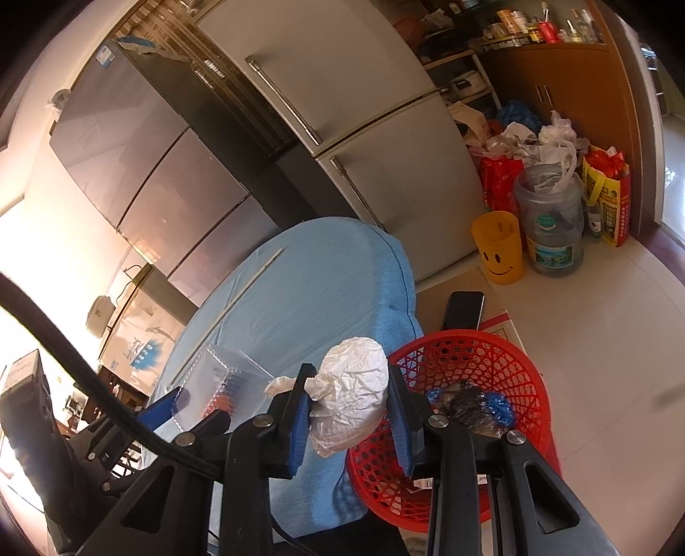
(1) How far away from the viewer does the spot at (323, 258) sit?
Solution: 0.533 m
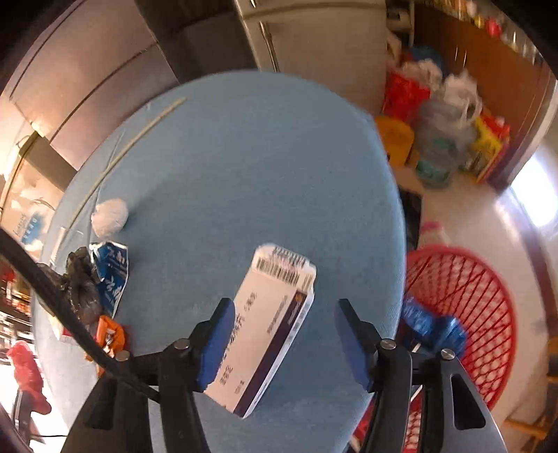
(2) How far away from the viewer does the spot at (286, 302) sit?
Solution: 0.144 m
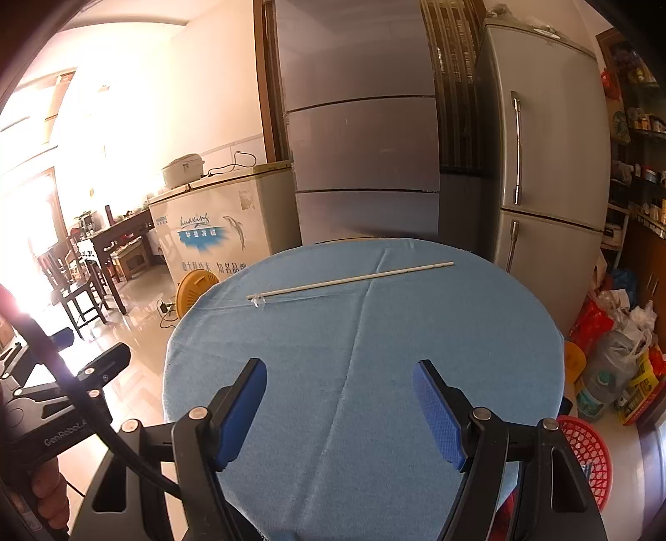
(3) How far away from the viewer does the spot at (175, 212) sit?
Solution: 1.360 m
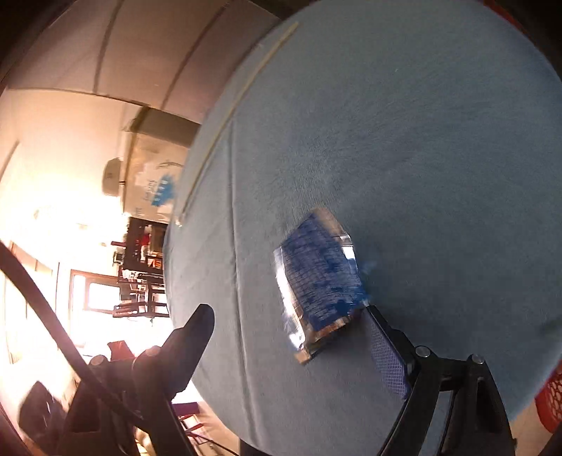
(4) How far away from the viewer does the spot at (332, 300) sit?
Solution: 0.115 m
